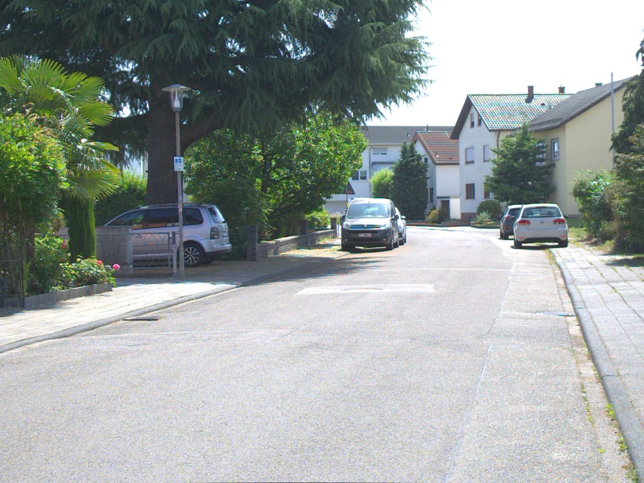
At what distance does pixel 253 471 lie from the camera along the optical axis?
7.97 m

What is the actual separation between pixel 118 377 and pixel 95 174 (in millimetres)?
11181

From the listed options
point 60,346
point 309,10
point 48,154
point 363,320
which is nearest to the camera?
point 60,346

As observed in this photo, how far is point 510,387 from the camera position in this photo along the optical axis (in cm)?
1179

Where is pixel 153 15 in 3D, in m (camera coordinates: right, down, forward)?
(-3.87, -5.13, 31.51)

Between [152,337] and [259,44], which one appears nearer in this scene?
[152,337]

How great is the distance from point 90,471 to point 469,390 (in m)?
4.36

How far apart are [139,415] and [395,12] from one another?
96.7ft

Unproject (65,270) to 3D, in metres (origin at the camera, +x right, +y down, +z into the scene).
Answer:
(-4.17, 0.46, 22.33)

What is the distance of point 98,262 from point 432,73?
58.6ft

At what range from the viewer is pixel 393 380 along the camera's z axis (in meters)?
12.0

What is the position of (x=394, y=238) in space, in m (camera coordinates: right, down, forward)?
(2.41, -0.12, 46.27)

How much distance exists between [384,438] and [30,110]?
565 inches

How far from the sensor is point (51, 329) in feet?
59.0

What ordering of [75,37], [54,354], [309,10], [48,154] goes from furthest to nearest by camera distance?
[75,37], [309,10], [48,154], [54,354]

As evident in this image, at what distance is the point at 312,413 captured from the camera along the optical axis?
10195mm

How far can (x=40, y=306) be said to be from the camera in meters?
21.2

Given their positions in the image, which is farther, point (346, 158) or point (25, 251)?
point (346, 158)

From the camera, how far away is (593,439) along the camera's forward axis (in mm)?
9126

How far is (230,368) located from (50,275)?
1020cm

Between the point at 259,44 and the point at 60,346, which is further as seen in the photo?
the point at 259,44

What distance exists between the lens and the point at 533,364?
13.3m

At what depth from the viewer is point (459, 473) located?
26.6 ft
